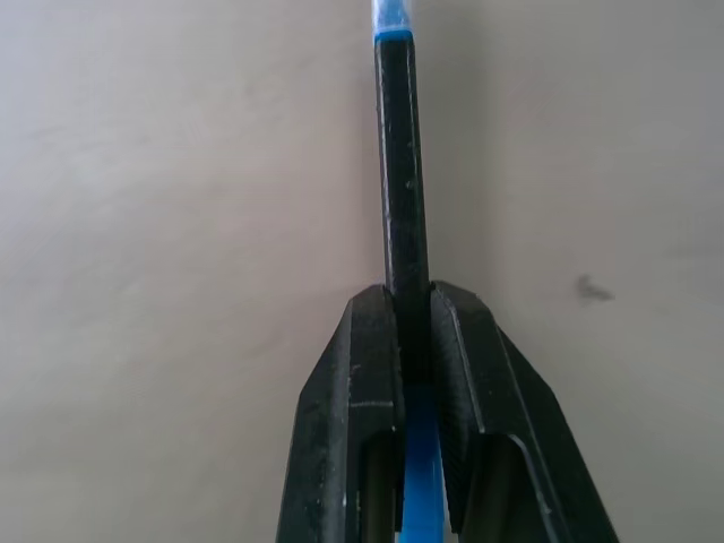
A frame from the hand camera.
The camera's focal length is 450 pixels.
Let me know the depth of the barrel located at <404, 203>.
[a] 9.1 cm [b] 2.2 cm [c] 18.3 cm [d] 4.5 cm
a
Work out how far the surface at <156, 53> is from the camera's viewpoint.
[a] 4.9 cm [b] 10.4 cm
b
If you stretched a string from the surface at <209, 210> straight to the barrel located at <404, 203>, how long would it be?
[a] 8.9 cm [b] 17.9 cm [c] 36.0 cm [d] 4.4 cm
d
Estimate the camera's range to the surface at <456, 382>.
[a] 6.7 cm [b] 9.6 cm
a
